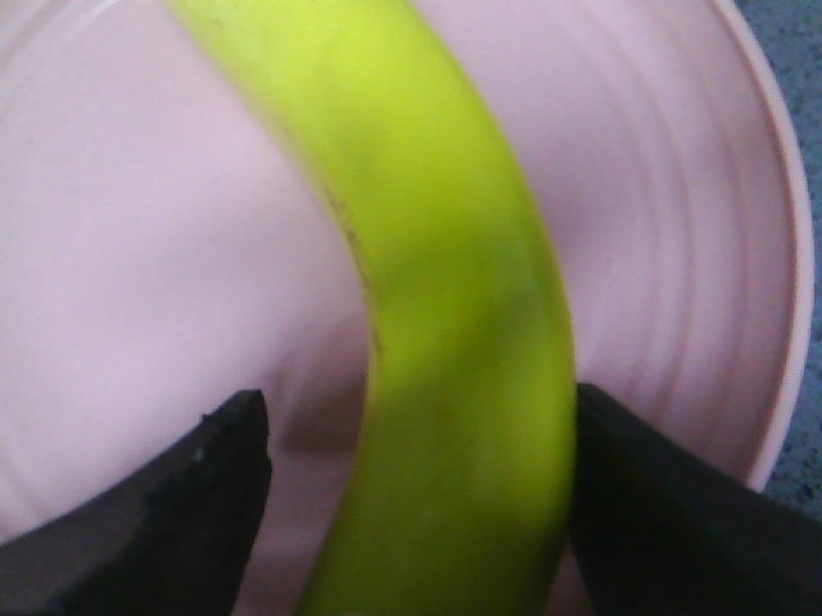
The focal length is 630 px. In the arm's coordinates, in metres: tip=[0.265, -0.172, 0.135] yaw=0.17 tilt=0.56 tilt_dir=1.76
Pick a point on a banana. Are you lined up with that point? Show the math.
Banana: pixel (450, 526)
Going straight down, the gripper lands at: (409, 462)
Offset right in the image ≈ 0.005 m
Offset up in the image ≈ -0.007 m
Image right, in the arm's axes = (cos(yaw), sin(yaw)) = (cos(0.17), sin(0.17)) = (0.986, 0.169)
Image up, in the arm's axes = (-sin(yaw), cos(yaw)) = (-0.169, 0.986)
Move = offset right · image right + offset up · image up = 0.005 · (0.986, 0.169) + (-0.007) · (-0.169, 0.986) = (0.006, -0.006) m
New position = tip + move = (0.265, -0.172) + (0.006, -0.006) = (0.271, -0.178) m
Distance to move = √(0.006² + (-0.006)²) = 0.008 m
Lined up (within 0.02 m)? 0.008 < 0.02, so yes
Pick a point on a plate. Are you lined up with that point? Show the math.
Plate: pixel (177, 272)
Going straight down, the gripper lands at: (409, 462)
Offset right in the image ≈ -0.053 m
Offset up in the image ≈ 0.039 m
Image right, in the arm's axes = (cos(yaw), sin(yaw)) = (cos(0.17), sin(0.17)) = (0.986, 0.169)
Image up, in the arm's axes = (-sin(yaw), cos(yaw)) = (-0.169, 0.986)
Move = offset right · image right + offset up · image up = -0.053 · (0.986, 0.169) + 0.039 · (-0.169, 0.986) = (-0.059, 0.029) m
New position = tip + move = (0.265, -0.172) + (-0.059, 0.029) = (0.206, -0.143) m
Distance to move = √((-0.059)² + 0.029²) = 0.066 m
Lined up (within 0.02 m)? 0.066 ≥ 0.02, so no
